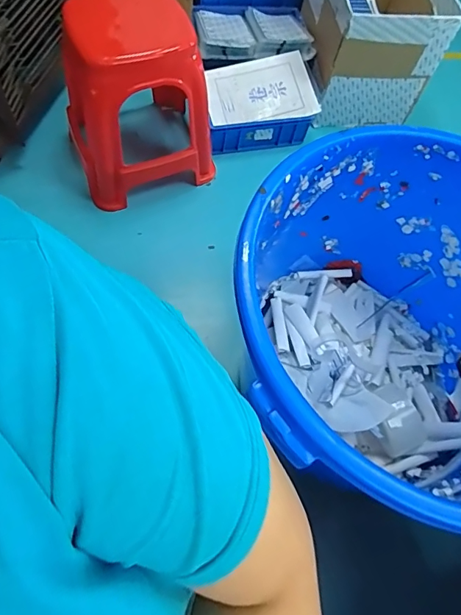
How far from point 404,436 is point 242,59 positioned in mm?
1103

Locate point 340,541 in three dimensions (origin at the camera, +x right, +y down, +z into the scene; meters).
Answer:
(0.237, 0.487, 1.117)

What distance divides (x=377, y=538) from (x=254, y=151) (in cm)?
102.0

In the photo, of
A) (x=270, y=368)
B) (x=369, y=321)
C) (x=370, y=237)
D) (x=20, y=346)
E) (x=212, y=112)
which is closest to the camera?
(x=20, y=346)

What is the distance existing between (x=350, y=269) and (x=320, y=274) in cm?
7.1

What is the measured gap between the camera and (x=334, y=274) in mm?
1027

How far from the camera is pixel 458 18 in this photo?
42.26 inches

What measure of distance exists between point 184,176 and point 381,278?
610 mm

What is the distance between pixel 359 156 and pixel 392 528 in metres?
0.803

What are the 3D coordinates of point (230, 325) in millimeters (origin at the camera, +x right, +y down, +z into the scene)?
(-1, 33, 1214)

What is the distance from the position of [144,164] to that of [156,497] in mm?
1072

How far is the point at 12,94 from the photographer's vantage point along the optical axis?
3.639ft

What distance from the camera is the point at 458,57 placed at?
1687mm

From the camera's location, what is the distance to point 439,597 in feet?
3.225

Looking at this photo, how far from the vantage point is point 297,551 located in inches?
10.88

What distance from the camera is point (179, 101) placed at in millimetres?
1447

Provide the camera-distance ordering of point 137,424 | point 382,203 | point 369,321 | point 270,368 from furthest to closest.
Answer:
point 369,321, point 382,203, point 270,368, point 137,424

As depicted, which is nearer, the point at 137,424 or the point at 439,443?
the point at 137,424

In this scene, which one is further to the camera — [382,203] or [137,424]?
[382,203]

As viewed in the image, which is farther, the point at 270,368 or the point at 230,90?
the point at 230,90

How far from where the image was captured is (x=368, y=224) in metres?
0.911

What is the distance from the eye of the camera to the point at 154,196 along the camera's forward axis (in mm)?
1292

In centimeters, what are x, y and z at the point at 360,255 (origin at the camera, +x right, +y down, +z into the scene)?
(28.8, -12.4, 100.9)
